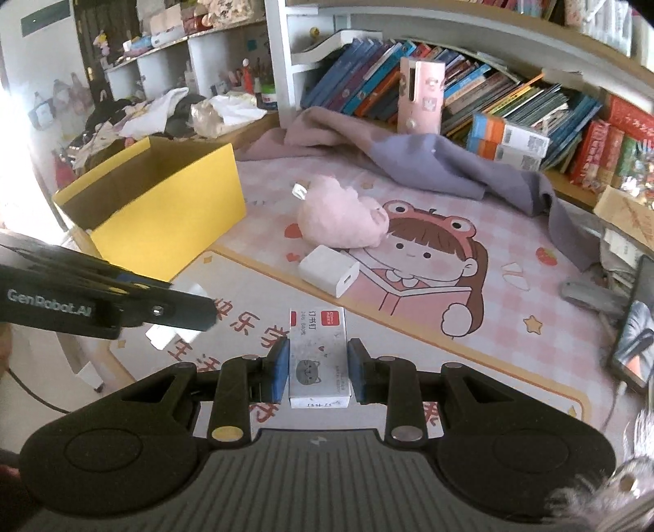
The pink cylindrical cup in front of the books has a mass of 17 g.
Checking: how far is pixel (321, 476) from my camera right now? Pixel (321, 476) sits about 4.4 cm away.
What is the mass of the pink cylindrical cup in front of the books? The pink cylindrical cup has a mass of 17 g.
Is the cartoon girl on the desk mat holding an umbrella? No, the cartoon girl is holding an open book.
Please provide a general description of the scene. A black gripper holds a small, mostly white box above a desk covered by a mat with a cartoon girl on it. An open box, a soft toy, a grey-purple cloth and other small items lie around the desk. Shelves filled with books and assorted belongings stand in the background.
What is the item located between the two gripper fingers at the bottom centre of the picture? A small white and grey box
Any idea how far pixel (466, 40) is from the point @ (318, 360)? It comes to 73.6 cm.
